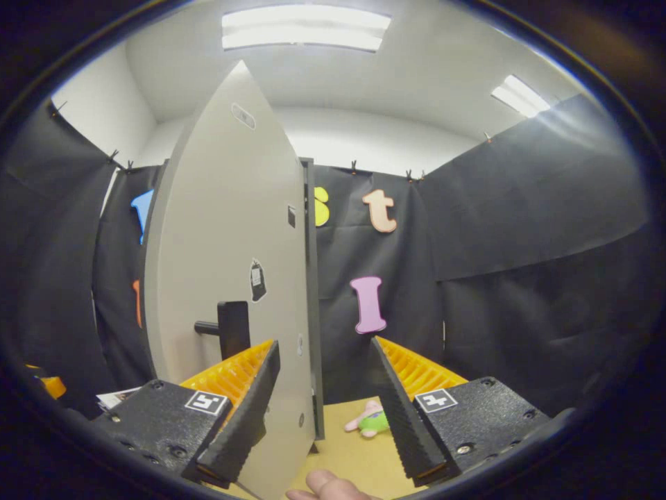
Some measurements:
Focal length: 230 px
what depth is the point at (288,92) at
162.5 cm
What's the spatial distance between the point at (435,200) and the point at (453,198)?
13.7 cm
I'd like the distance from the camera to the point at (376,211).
123.6 cm
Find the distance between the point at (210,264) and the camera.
17.3 cm
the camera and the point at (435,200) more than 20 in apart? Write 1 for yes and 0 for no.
1
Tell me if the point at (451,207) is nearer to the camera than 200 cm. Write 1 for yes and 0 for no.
1
